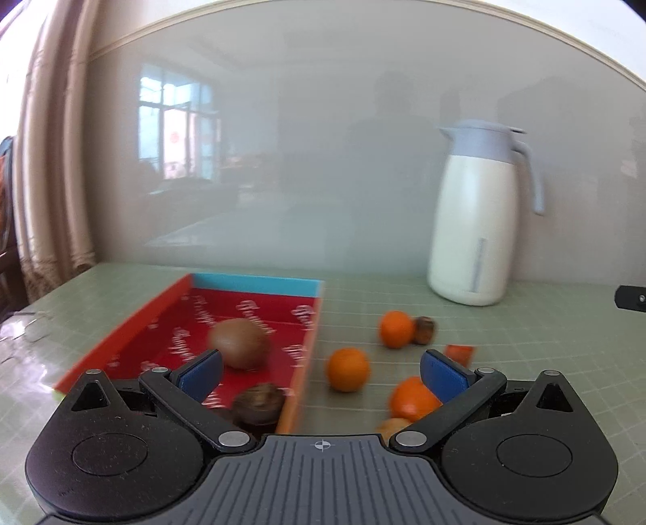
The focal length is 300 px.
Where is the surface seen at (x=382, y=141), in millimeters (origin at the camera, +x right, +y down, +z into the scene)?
(97, -228, 456)

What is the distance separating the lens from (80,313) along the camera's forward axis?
13.25 inches

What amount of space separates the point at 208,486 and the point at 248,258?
529 mm

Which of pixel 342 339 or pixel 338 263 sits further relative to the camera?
pixel 338 263

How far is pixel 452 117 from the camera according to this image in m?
0.42

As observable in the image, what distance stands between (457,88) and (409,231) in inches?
10.82

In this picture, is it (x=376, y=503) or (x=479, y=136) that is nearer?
(x=376, y=503)

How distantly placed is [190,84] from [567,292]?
816 mm

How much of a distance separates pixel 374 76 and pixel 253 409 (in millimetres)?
501

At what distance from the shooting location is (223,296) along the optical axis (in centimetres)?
34.9

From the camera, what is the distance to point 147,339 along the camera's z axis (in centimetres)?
25.6

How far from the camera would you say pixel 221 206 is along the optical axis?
527mm

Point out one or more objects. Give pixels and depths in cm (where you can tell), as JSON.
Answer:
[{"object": "shallow red box", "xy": [162, 319], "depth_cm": 28.3}, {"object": "dark round fruit", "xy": [259, 406], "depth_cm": 19.1}, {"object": "curtain", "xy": [49, 162]}, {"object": "grey lid", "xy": [481, 141], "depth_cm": 33.1}, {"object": "brown kiwi", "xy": [239, 342], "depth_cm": 24.6}, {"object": "small brown fruit", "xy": [425, 329], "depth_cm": 30.6}]

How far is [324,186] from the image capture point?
1.620 feet

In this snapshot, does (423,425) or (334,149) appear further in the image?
(334,149)

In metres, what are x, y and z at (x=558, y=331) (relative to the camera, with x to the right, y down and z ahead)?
(0.323, 0.071, 0.318)

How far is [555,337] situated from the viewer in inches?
11.96

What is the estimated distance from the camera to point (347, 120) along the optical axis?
45.1 centimetres
